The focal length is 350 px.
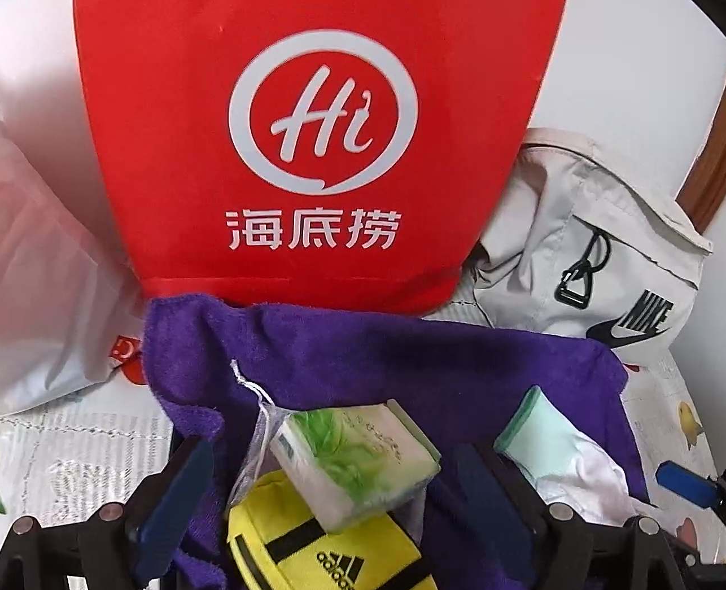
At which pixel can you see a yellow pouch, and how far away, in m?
(335,581), 0.114 m

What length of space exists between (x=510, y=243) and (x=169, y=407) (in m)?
0.256

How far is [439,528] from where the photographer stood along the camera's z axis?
16.5cm

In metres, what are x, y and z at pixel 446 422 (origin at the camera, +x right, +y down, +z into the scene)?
(0.058, 0.084, 0.218)

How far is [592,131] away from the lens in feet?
0.994

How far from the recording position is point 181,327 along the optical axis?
0.184 m

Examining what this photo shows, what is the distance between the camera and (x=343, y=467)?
130 millimetres

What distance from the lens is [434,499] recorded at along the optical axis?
177 millimetres

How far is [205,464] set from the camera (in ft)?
0.299

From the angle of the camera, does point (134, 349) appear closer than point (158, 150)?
No

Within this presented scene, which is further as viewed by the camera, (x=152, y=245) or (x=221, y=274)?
(x=221, y=274)

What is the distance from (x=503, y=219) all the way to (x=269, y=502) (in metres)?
0.246

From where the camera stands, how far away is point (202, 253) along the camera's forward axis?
18.6 cm

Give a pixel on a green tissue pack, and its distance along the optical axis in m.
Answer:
(358, 456), 0.139 m

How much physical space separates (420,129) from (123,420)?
243 mm

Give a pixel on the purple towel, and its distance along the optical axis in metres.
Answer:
[398, 361], 0.229 metres

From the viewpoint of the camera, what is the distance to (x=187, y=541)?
11.4 centimetres

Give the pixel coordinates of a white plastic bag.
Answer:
(3, 270)

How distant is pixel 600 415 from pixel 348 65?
30.5 cm

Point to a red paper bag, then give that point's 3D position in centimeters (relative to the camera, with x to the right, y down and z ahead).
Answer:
[318,123], at (-1.9, -8.0, 14.5)

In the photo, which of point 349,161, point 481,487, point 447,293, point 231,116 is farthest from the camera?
point 447,293

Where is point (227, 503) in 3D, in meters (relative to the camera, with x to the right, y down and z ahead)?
(-0.068, 0.104, 0.143)
